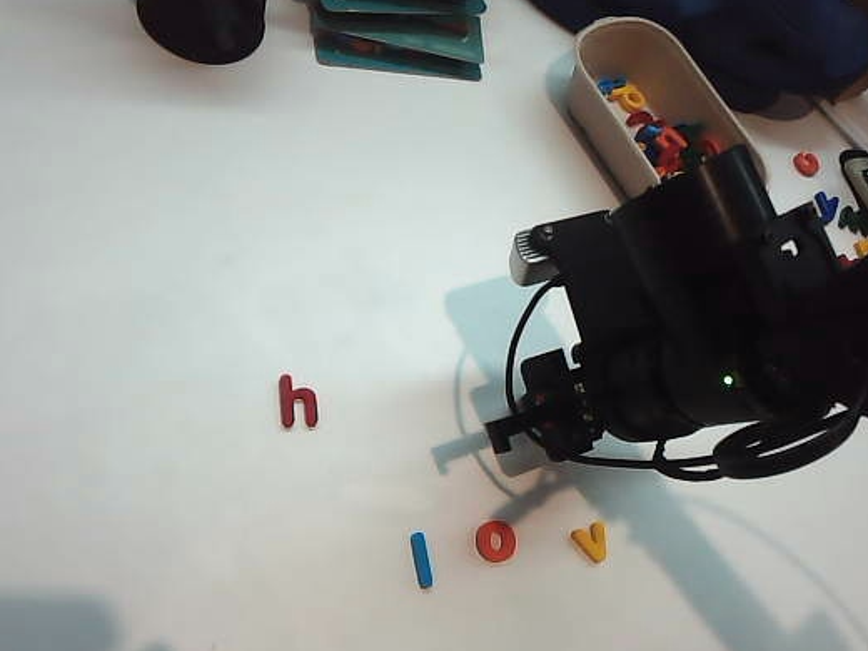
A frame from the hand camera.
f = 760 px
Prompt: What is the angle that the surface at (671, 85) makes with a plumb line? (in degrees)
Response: 14°

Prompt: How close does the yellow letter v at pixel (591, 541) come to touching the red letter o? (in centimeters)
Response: 4.0 cm

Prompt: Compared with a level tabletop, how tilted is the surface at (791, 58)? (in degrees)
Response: 77°

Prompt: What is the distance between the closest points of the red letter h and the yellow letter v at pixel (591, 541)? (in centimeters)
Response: 17.4 cm

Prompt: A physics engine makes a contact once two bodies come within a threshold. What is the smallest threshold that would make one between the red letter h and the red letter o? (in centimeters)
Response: 11.6 cm

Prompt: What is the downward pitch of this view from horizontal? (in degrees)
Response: 58°

